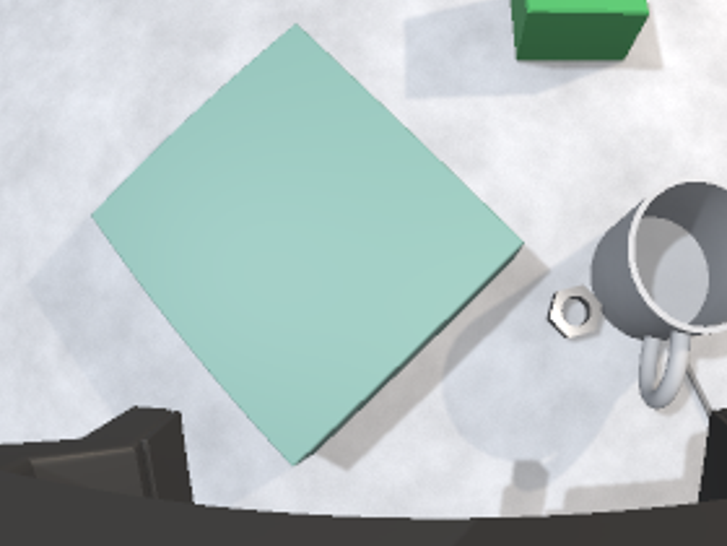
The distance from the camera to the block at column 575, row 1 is eleven inches.
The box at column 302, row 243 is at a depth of twelve inches.
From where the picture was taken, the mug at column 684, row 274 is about twelve inches away.
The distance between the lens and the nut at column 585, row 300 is twelve inches.
